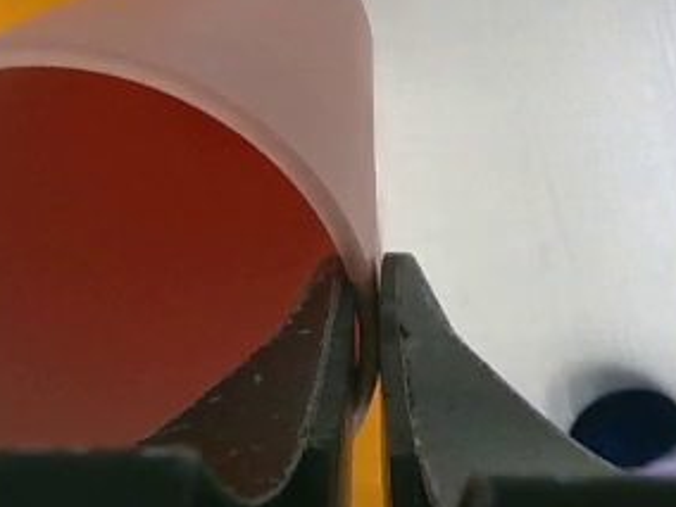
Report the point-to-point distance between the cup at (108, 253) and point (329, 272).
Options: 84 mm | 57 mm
84 mm
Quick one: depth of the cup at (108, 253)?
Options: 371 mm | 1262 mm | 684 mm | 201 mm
201 mm
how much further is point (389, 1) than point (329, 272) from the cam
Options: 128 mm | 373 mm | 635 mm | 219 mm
219 mm
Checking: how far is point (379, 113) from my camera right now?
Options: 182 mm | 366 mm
366 mm
